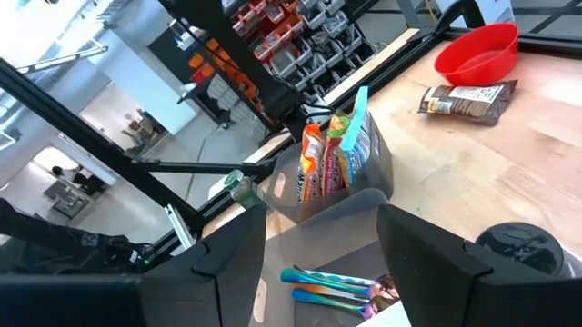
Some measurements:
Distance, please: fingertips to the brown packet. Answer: Approximately 420 millimetres
